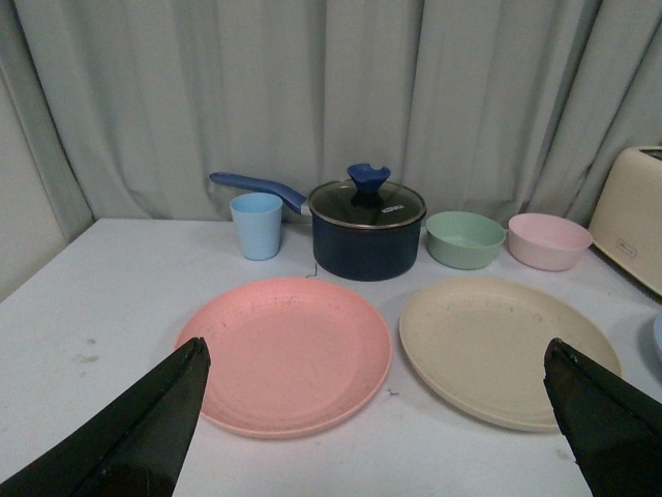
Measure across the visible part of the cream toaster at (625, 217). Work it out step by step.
Physical span ≈ 18.1 cm
Endpoints: (625, 149), (625, 269)
Span in the image = 269 - 149 = 120 px
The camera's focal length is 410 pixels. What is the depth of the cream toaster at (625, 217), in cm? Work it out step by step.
Distance = focal length · physical span / span in the image = 410 · 18.1 / 120 = 61.8 cm
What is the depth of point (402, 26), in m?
0.534
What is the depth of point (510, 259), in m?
0.644
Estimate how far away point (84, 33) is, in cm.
54.8
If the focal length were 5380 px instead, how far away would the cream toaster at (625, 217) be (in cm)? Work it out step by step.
Distance = focal length · physical span / span in the image = 5380 · 18.1 / 120 = 811.5 cm
